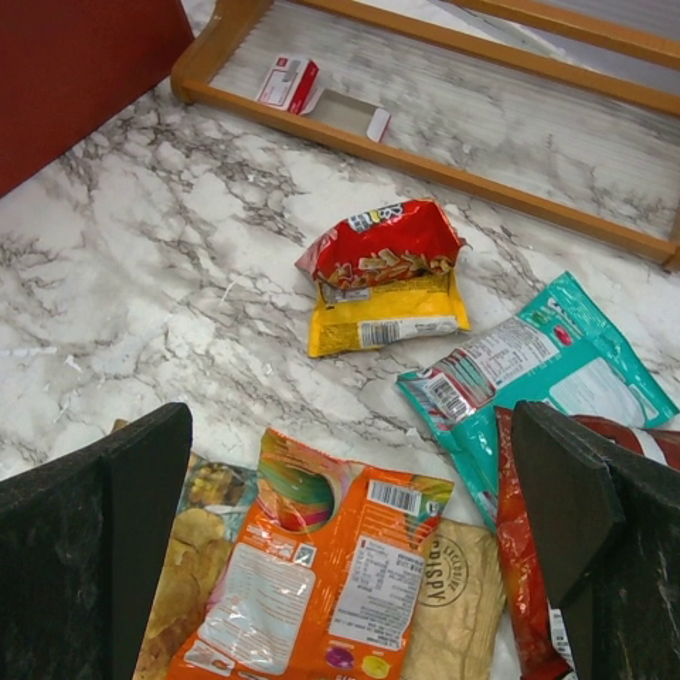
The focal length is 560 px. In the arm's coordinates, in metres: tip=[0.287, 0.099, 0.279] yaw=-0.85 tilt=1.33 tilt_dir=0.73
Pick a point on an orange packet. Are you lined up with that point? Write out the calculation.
Orange packet: at (312, 601)
Going straight down, the gripper lands at: (362, 528)
Error right in the picture ~ -0.030 m
Error up in the picture ~ -0.043 m
Picture right, in the arm's axes = (cos(yaw), sin(yaw)) = (cos(-0.85), sin(-0.85)) = (0.660, -0.751)
Picture up, in the arm's axes = (-sin(yaw), cos(yaw)) = (0.751, 0.660)
Move = error right * picture right + error up * picture up = -0.030 * (0.660, -0.751) + (-0.043) * (0.751, 0.660) = (-0.052, -0.006) m
New position = tip + move = (0.287, 0.099) + (-0.052, -0.006) = (0.235, 0.093) m
Distance to move = sqrt((-0.052)**2 + (-0.006)**2) = 0.052 m
Lined up (within 0.02 m)? 0.052 >= 0.02, so no
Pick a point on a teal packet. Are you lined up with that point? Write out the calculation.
Teal packet: at (561, 354)
Going straight down, the gripper lands at: (362, 528)
Error right in the picture ~ 0.146 m
Error up in the picture ~ 0.121 m
Picture right, in the arm's axes = (cos(yaw), sin(yaw)) = (cos(-0.85), sin(-0.85)) = (0.660, -0.751)
Picture up, in the arm's axes = (-sin(yaw), cos(yaw)) = (0.751, 0.660)
Move = error right * picture right + error up * picture up = 0.146 * (0.660, -0.751) + 0.121 * (0.751, 0.660) = (0.187, -0.030) m
New position = tip + move = (0.287, 0.099) + (0.187, -0.030) = (0.474, 0.069) m
Distance to move = sqrt(0.187**2 + (-0.030)**2) = 0.189 m
Lined up (within 0.02 m)? 0.189 >= 0.02, so no
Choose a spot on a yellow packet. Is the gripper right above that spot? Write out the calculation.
Yellow packet: at (376, 318)
Going straight down, the gripper lands at: (362, 528)
Error right in the picture ~ 0.010 m
Error up in the picture ~ 0.154 m
Picture right, in the arm's axes = (cos(yaw), sin(yaw)) = (cos(-0.85), sin(-0.85)) = (0.660, -0.751)
Picture up, in the arm's axes = (-sin(yaw), cos(yaw)) = (0.751, 0.660)
Move = error right * picture right + error up * picture up = 0.010 * (0.660, -0.751) + 0.154 * (0.751, 0.660) = (0.122, 0.094) m
New position = tip + move = (0.287, 0.099) + (0.122, 0.094) = (0.409, 0.193) m
Distance to move = sqrt(0.122**2 + 0.094**2) = 0.154 m
Lined up (within 0.02 m)? 0.154 >= 0.02, so no
